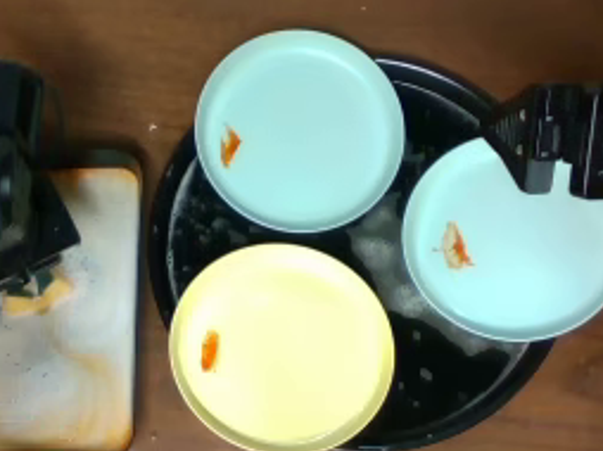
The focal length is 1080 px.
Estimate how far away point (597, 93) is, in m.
0.618
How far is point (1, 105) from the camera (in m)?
0.725
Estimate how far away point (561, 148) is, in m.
0.638
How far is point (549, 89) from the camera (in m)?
0.625
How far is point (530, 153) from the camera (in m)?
0.639
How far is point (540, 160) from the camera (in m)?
0.641
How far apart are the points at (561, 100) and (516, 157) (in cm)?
4.8
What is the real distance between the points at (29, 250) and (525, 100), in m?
0.377
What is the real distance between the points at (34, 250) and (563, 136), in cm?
39.9
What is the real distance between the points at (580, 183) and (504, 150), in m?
0.065
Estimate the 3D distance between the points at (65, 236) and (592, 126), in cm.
40.1
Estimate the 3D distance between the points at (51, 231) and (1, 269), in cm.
4.7
